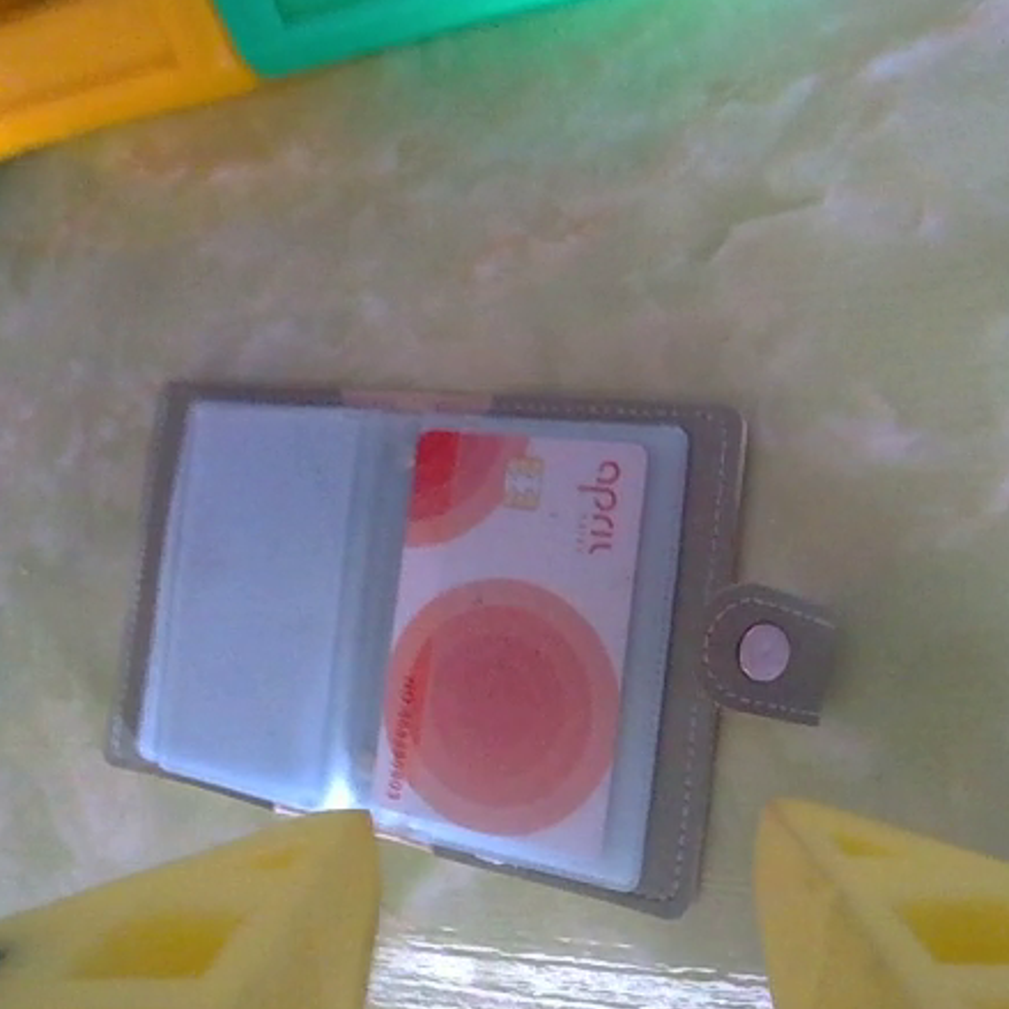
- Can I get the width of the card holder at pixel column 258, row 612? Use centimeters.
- Looks like 10.2 cm.
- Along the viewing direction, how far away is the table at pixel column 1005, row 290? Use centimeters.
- That's 17.1 cm.
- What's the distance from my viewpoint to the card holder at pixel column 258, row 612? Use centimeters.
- The depth is 21.8 cm.
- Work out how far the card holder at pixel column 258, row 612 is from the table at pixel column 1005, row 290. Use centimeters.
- I get 17.9 cm.
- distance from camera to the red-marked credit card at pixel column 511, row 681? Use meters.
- Close to 0.190 m.
